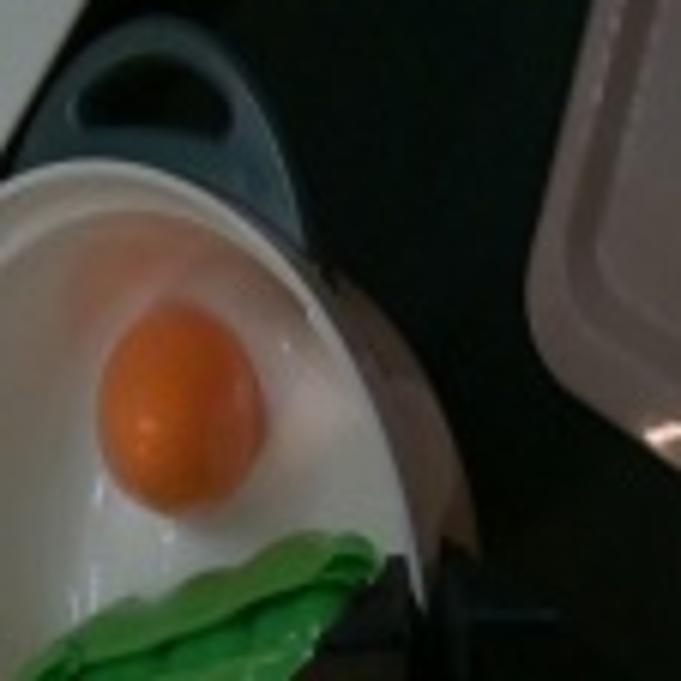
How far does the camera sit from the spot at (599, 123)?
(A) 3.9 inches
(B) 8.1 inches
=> (B) 8.1 inches
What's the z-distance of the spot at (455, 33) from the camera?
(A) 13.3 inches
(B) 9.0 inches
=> (B) 9.0 inches
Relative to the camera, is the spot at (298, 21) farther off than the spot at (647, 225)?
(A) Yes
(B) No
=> (A) Yes
